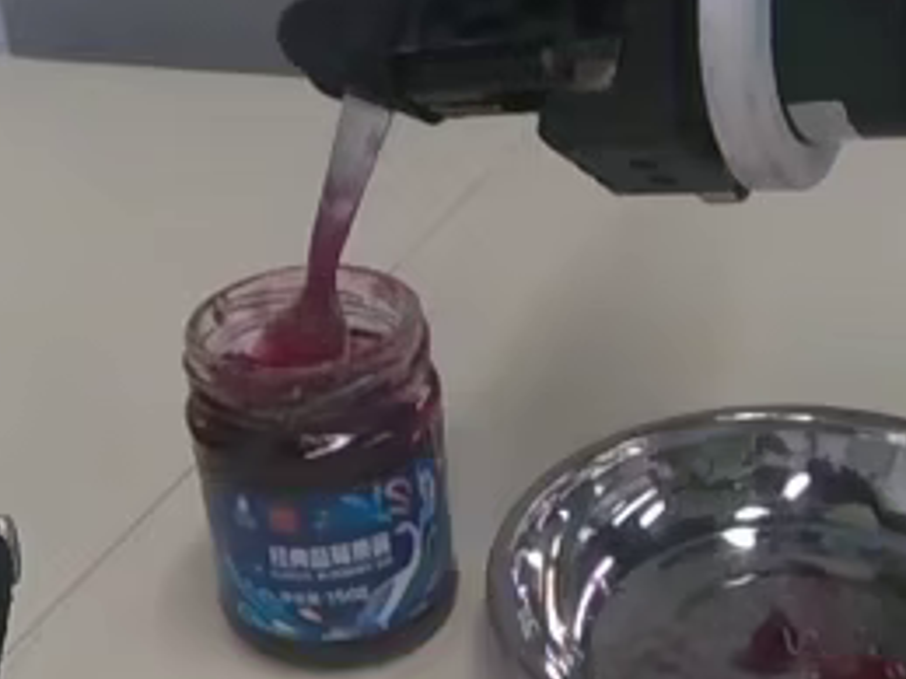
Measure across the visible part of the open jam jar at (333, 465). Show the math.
True span ≈ 5.2 cm
Edge pixels: (205, 477), (442, 455)
Span in pixels = sqrt((442 - 205)^2 + (477 - 455)^2) = 238 px
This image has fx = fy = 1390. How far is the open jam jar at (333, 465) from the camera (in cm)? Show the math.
Distance from the camera = focal length * true span / span in pixels = 1390 * 5.2 / 238 = 30.4 cm
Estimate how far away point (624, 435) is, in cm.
34.6
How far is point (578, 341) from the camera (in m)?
0.440
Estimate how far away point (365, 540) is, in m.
0.299
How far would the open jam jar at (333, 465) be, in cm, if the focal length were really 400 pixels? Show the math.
Distance from the camera = focal length * true span / span in pixels = 400 * 5.2 / 238 = 8.7 cm
